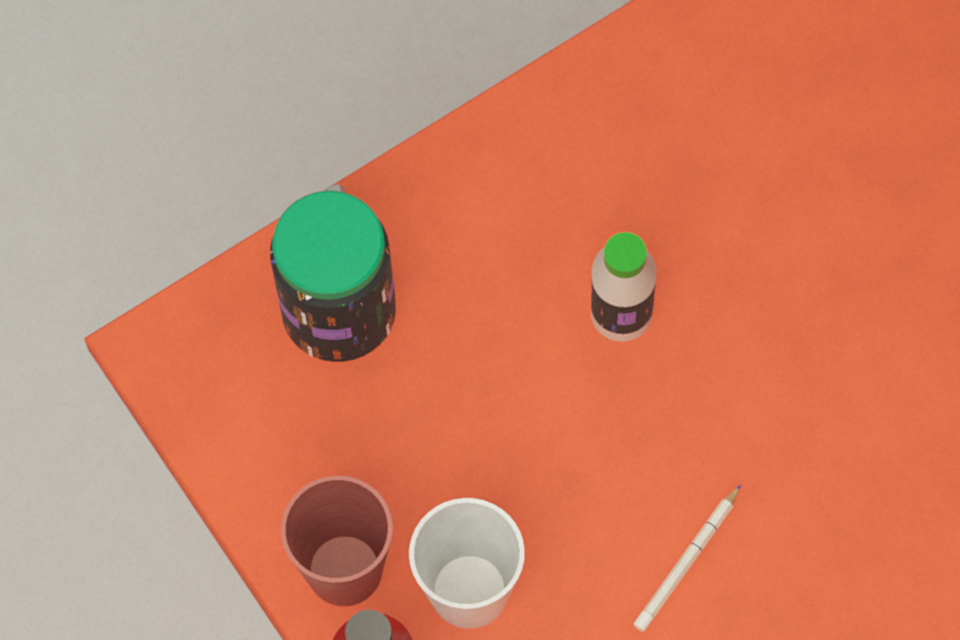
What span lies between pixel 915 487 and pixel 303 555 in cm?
44.3

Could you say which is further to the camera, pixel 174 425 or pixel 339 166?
pixel 339 166

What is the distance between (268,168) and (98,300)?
0.204m

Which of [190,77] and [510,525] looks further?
[190,77]

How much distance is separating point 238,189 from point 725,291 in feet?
2.680

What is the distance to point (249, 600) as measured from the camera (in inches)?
120.59

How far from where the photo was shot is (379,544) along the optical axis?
7.889 ft

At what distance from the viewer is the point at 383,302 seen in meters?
2.430

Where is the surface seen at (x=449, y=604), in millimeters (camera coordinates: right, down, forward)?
(-21, 195, 2329)

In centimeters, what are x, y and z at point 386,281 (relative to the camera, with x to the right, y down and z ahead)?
(-6.6, -2.7, 240.9)

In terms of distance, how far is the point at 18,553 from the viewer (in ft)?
10.114

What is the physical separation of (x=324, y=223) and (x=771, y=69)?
397 millimetres

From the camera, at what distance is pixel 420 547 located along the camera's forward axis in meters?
2.363

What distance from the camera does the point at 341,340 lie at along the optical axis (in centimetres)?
244.4

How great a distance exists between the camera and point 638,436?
2.467m

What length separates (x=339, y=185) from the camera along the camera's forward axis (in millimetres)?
2526

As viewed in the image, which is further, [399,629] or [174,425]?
[174,425]

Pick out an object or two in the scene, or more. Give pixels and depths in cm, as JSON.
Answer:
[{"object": "jar", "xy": [333, 276], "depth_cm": 236.9}, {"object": "pencil", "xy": [686, 561], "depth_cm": 242.4}]
